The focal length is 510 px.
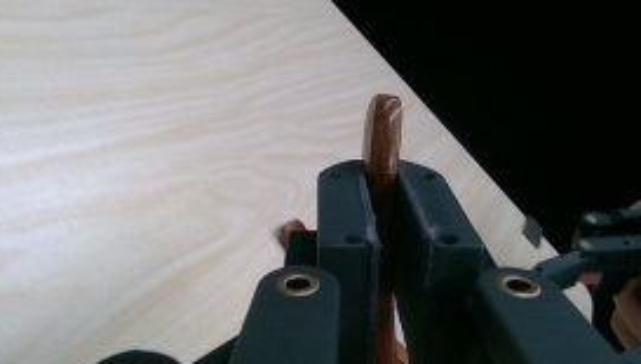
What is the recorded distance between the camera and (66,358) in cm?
15.8

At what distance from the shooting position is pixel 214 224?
0.232 meters

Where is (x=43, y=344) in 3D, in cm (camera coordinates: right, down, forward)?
(-8.4, 4.9, 15.7)

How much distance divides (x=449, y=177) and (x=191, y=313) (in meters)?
0.299

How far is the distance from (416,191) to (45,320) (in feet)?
0.428

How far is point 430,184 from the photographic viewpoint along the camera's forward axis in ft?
0.317

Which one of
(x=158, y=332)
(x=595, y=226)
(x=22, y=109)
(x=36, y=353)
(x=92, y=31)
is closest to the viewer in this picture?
(x=36, y=353)

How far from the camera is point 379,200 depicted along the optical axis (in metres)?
0.105

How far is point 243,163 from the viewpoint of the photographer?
0.273 m

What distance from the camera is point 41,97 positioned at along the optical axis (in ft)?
0.705

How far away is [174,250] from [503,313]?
0.167 metres

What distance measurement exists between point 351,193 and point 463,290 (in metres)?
0.029

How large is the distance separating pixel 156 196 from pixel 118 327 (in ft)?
0.208

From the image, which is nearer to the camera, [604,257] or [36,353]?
[36,353]

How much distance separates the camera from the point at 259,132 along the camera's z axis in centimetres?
30.0

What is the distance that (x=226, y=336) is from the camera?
19.9cm

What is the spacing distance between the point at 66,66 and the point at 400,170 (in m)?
0.193

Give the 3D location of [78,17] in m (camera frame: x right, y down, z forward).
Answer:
(-0.125, -0.085, 0.262)

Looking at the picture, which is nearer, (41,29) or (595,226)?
(41,29)

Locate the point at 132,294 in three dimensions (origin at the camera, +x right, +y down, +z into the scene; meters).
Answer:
(-0.067, 0.040, 0.185)

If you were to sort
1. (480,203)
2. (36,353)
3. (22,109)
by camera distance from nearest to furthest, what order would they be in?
(36,353), (22,109), (480,203)

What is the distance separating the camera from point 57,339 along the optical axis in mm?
160

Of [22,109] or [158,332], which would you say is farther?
[22,109]
